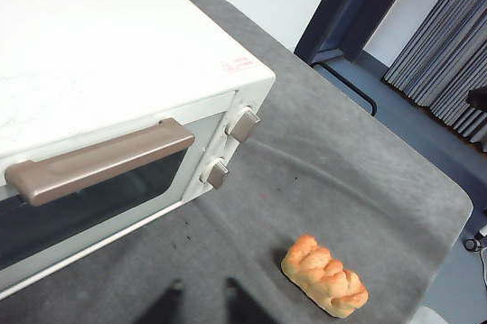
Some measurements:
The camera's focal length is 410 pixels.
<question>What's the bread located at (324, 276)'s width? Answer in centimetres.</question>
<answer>5.6</answer>
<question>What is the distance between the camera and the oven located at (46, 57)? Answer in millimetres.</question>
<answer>292</answer>
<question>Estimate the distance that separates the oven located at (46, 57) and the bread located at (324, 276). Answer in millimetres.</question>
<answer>371</answer>
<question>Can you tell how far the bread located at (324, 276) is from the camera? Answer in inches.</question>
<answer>19.0</answer>
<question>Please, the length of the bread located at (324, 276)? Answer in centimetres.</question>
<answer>10.3</answer>
